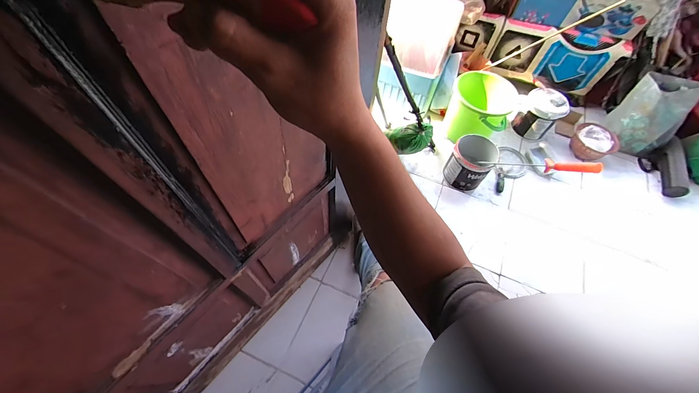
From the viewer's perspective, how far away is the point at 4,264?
0.815 feet

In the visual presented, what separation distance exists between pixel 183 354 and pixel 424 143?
0.937 m

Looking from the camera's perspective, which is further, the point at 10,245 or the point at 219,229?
the point at 219,229

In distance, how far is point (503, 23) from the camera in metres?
1.505

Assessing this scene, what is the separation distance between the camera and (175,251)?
42.1 centimetres

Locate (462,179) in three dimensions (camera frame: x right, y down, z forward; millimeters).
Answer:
(475, -72, 1263)

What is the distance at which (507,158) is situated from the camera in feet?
4.851

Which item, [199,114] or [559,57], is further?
[559,57]

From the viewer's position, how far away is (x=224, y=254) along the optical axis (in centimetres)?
51.9

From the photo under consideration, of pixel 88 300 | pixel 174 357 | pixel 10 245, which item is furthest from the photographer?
pixel 174 357

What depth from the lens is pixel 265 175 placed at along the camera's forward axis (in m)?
0.476

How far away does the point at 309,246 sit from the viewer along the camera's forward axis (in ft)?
2.900

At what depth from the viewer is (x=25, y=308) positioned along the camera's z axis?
0.949 feet

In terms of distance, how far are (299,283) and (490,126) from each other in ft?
3.399

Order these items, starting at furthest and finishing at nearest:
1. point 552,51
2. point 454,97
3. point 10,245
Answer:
point 552,51 → point 454,97 → point 10,245

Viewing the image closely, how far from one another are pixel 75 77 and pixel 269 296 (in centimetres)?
72.7

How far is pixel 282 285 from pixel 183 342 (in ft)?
1.040

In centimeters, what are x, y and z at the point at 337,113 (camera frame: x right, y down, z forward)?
(-0.7, -5.2, 18.7)

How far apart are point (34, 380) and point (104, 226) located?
23.2 centimetres

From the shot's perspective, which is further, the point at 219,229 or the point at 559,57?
the point at 559,57

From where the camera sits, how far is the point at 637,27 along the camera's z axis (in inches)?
58.14

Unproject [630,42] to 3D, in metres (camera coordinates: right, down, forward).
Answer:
(1.420, -0.775, 1.514)

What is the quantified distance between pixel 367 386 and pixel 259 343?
61.3 centimetres
